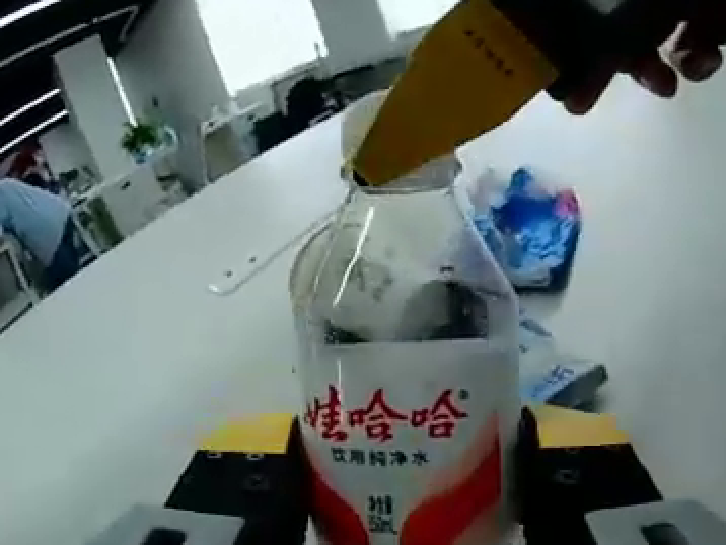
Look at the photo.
- camera range to the spot at <597, 270>: 0.282 metres
- range the spot at <668, 315> to the spot at <67, 225>: 2.747 metres
- camera depth of the spot at <240, 193>: 0.837 metres
- the spot at <698, 308> to the spot at <264, 49> straight line: 4.123 metres
- distance the spot at <597, 270> to the spot at <240, 193>: 0.715 metres
